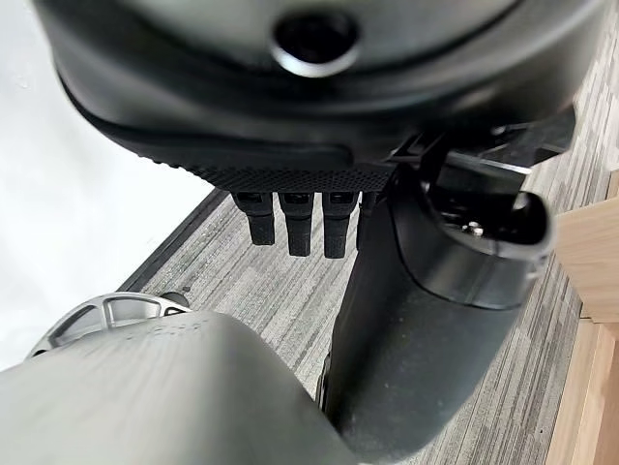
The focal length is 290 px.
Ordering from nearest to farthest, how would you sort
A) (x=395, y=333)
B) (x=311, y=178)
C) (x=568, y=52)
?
(x=568, y=52) → (x=395, y=333) → (x=311, y=178)

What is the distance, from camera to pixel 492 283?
0.167 feet

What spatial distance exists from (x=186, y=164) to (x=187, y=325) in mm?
67

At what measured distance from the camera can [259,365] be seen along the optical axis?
8.8cm

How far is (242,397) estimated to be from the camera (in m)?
0.07

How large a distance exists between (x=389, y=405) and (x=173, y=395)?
0.170ft

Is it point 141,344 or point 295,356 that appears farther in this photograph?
point 295,356

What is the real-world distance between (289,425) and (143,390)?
3.8 cm

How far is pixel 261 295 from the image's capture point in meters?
0.64

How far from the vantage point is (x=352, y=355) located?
7.3 centimetres

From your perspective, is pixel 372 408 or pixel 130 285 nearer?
pixel 372 408

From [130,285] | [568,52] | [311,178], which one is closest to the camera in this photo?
[568,52]

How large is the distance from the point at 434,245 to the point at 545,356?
1302 mm

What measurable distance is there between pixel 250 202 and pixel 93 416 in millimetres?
81

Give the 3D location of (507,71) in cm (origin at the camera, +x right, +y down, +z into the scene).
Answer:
(2.6, -2.5, 4.2)

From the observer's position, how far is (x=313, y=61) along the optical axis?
45mm

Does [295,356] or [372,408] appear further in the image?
[295,356]

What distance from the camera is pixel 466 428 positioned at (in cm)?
82.2

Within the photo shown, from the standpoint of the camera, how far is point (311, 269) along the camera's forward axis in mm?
698

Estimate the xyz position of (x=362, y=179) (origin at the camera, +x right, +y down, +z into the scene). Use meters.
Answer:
(0.011, -0.018, 0.083)

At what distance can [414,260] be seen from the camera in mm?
54

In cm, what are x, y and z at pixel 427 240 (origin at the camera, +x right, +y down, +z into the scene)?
(1.8, -0.1, 5.2)

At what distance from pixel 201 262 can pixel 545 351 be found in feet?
3.84
